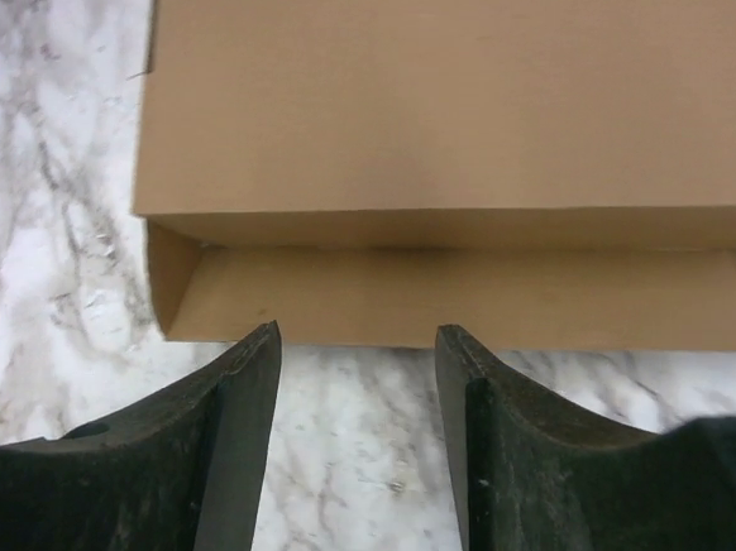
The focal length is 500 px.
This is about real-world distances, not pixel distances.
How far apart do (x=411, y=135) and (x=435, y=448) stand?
0.142m

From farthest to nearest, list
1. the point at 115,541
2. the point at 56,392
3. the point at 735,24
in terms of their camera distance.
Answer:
1. the point at 56,392
2. the point at 735,24
3. the point at 115,541

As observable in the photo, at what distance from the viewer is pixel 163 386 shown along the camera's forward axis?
0.837 ft

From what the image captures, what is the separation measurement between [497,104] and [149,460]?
168 mm

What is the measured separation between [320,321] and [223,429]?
0.127 meters

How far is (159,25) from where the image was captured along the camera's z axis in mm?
210

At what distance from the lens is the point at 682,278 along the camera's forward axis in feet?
0.693

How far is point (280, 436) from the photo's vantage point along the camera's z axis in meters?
0.244

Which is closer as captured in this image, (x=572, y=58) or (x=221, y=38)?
(x=572, y=58)

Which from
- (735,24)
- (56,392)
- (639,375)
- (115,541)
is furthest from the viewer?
(56,392)

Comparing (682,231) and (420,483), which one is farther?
(420,483)

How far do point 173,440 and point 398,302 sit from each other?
155 mm

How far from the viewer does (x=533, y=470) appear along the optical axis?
2.55 inches

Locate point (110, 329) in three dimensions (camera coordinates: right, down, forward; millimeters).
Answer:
(-135, 28, 263)

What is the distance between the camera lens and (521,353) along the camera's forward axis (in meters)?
0.234

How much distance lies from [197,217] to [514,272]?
0.448 ft

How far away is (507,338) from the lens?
0.212 m

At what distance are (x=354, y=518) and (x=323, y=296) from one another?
0.348 feet

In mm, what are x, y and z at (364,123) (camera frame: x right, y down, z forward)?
(-1, -59, 191)

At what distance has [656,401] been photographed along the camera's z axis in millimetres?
223

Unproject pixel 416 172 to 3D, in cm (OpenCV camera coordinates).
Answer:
(1.8, -3.9, 18.6)

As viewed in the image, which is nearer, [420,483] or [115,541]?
[115,541]

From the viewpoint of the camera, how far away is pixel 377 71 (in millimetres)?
194
